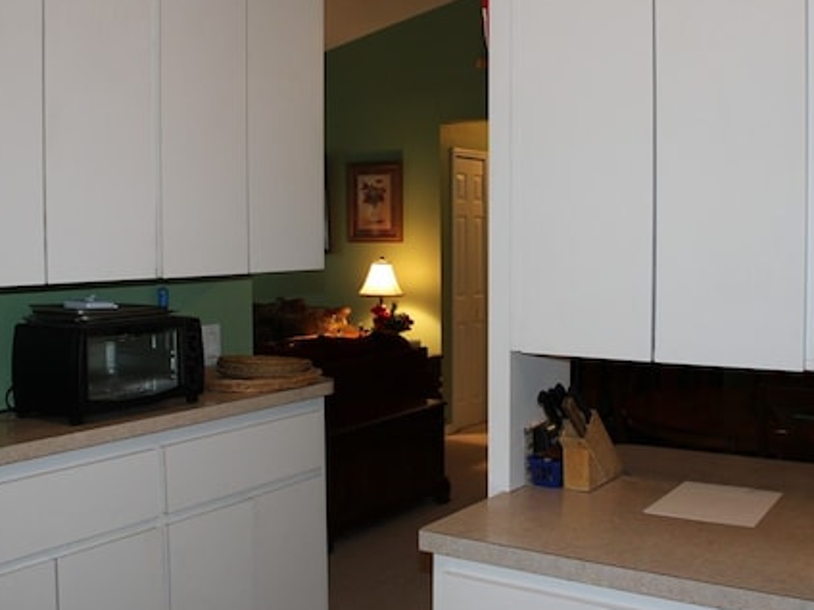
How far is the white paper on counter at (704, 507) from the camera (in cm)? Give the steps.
Edge pixels: (644, 512), (781, 494)
Real size: about 28.3 cm
Apparent size = sqrt((781 - 644)^2 + (512 - 494)^2) = 138 px
Focal length: about 1010 px
Depth = focal length * real size / apparent size = 1010 * 28.3 / 138 = 207.1 cm
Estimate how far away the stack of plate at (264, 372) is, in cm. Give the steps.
Edge pixels: (205, 375), (322, 374)
Real size: about 35.0 cm
Apparent size = sqrt((322 - 205)^2 + (375 - 374)^2) = 117 px
Depth = focal length * real size / apparent size = 1010 * 35.0 / 117 = 302.1 cm
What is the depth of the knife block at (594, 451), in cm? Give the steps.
Edge pixels: (591, 411), (591, 490)
Real size: about 17.0 cm
Apparent size = 490 - 411 = 79 px
Depth = focal length * real size / apparent size = 1010 * 17.0 / 79 = 217.3 cm
